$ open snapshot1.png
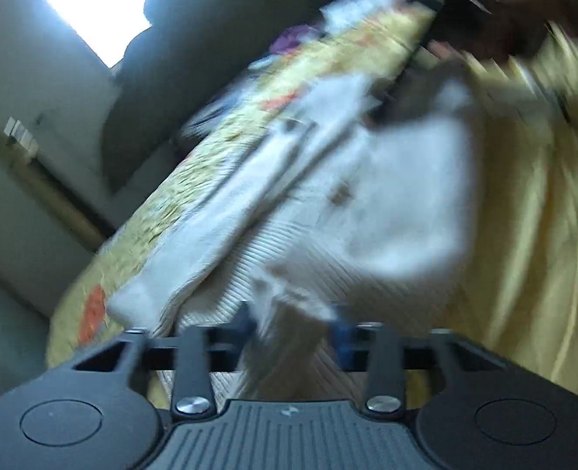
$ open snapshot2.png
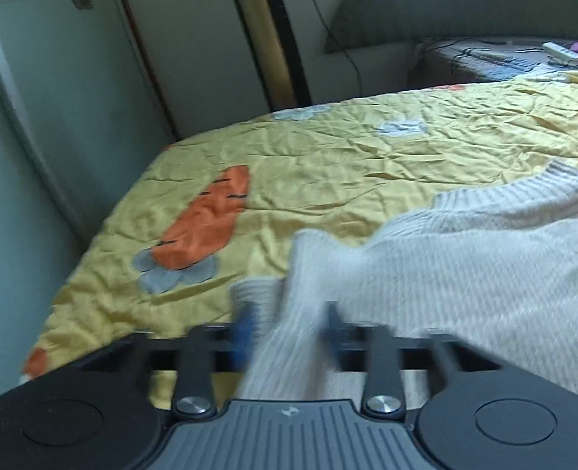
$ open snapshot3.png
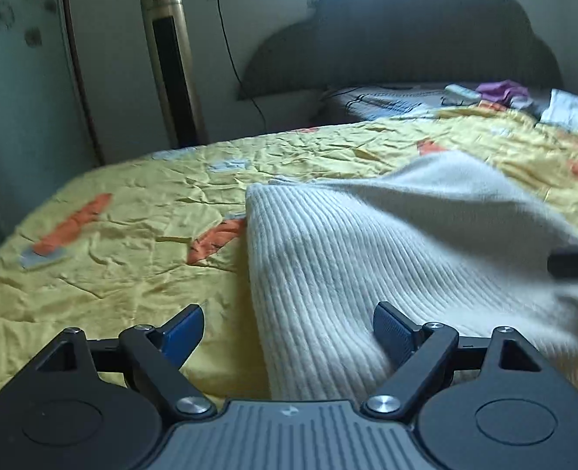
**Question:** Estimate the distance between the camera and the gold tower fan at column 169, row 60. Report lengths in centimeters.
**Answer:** 87.0cm

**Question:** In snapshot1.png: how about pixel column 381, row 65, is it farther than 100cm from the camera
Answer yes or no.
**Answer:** No

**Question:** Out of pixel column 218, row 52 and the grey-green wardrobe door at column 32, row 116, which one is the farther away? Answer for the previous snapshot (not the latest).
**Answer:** Pixel column 218, row 52

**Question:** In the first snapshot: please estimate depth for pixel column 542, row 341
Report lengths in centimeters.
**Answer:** 12.9cm

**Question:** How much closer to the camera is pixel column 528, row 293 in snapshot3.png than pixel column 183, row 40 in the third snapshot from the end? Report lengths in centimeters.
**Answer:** 133.4cm

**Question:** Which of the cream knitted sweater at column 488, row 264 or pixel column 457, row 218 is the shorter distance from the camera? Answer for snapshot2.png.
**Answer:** The cream knitted sweater at column 488, row 264

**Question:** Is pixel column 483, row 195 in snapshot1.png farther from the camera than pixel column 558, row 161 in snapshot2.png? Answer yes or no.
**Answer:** No

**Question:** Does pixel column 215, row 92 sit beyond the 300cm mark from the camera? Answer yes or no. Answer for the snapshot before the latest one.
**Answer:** No

